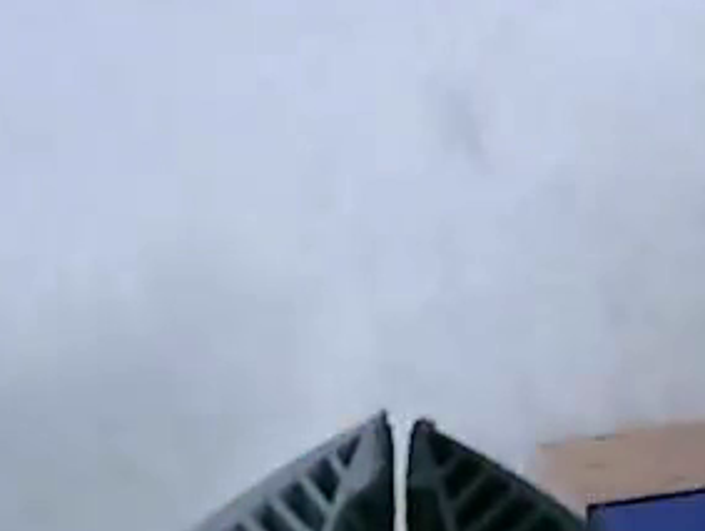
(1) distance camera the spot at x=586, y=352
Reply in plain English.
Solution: Measured from the camera, the spot at x=586, y=352 is 16.7 centimetres away.
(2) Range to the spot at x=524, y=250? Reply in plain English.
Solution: The depth of the spot at x=524, y=250 is 17.1 centimetres.
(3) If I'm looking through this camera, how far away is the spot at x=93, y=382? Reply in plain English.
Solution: Along the camera's viewing axis, the spot at x=93, y=382 is 16.5 centimetres out.
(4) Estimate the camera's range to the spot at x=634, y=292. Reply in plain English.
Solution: Measured from the camera, the spot at x=634, y=292 is 17.0 centimetres away.
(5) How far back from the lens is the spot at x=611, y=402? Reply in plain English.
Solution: The range from the camera to the spot at x=611, y=402 is 16.6 centimetres.
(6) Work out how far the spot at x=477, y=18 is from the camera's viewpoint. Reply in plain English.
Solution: The camera is separated from the spot at x=477, y=18 by 17.9 centimetres.
